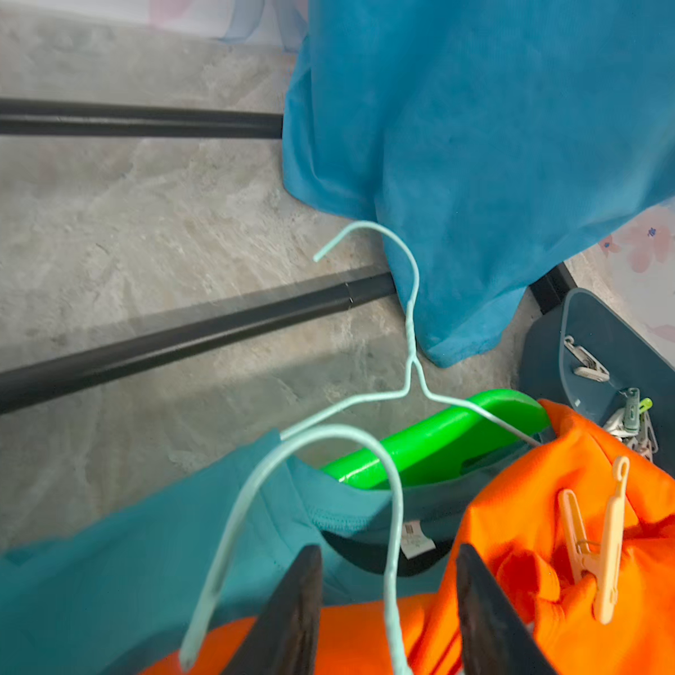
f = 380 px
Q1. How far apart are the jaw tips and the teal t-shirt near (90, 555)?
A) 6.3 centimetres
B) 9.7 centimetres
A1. B

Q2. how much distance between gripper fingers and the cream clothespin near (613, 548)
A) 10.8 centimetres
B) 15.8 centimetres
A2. B

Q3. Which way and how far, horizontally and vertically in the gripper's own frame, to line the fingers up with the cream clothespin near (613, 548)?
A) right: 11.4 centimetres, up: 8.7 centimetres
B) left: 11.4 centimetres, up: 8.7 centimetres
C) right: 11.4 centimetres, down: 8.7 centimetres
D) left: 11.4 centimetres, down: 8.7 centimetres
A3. C

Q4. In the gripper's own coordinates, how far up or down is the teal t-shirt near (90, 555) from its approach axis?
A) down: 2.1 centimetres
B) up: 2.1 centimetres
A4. A

